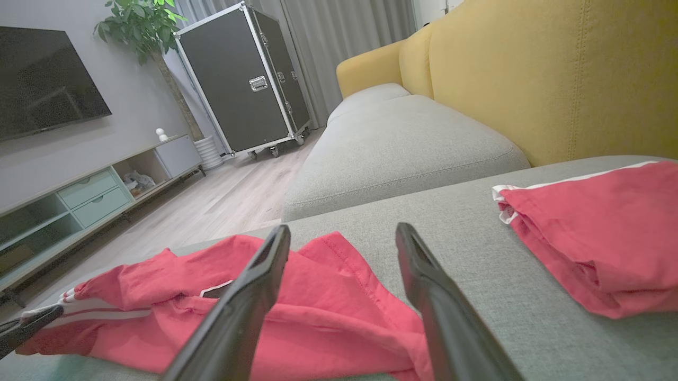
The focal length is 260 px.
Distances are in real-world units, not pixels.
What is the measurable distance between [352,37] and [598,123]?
325.9cm

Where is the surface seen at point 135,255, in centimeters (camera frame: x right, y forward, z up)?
(-119.8, 150.6, -25.7)

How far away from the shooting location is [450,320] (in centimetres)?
6.9

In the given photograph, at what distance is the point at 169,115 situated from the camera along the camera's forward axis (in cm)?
301.8

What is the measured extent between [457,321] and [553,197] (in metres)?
0.224

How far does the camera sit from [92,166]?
6.949 feet

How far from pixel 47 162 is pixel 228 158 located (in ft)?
6.037

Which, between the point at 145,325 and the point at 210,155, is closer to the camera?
the point at 145,325

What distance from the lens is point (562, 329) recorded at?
16.0 centimetres

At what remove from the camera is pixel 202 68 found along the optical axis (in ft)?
7.647

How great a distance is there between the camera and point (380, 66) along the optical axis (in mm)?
2420

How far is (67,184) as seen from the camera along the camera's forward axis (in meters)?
1.632

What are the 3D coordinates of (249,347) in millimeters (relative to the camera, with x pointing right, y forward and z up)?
(-24, 70, -36)

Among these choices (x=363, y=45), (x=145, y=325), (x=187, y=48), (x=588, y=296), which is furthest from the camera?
(x=363, y=45)

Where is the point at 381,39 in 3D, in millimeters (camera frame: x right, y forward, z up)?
(493, 3031, 2029)

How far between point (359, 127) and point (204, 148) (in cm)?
269.5

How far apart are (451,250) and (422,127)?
1.821 feet

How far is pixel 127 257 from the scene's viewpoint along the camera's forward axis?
1532mm

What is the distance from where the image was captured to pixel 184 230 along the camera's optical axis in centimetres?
162.2

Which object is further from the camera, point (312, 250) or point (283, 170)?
point (283, 170)

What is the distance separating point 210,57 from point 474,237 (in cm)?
277.7

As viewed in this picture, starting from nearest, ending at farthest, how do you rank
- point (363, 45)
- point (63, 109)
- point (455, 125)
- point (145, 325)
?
point (145, 325) → point (455, 125) → point (63, 109) → point (363, 45)

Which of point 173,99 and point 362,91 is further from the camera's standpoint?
point 173,99
